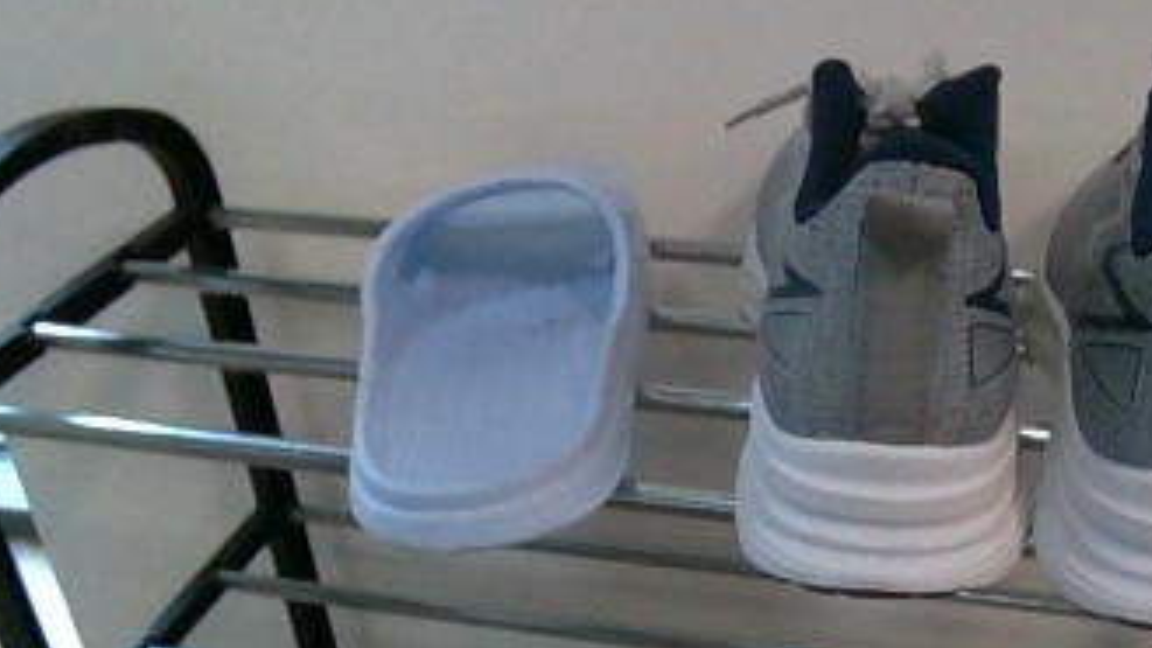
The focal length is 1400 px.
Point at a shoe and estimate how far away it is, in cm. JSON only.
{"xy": [880, 443], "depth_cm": 37.2}
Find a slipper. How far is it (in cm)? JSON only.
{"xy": [498, 285], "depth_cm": 49.4}
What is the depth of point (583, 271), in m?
0.497
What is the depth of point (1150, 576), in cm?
36.3
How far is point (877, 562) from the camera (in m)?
0.385
